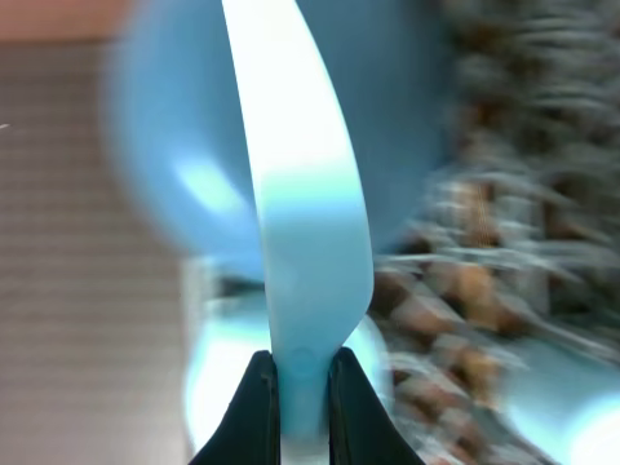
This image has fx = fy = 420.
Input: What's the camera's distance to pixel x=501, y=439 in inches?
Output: It's roughly 11.9 in from the lens.
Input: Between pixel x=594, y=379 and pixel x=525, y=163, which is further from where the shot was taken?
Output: Pixel x=525, y=163 lies farther out.
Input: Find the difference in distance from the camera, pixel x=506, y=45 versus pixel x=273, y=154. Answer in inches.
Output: The gap is 8.6 in.
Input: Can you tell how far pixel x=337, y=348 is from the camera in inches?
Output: About 3.7 in.
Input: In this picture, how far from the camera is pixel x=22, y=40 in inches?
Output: It's about 13.4 in away.
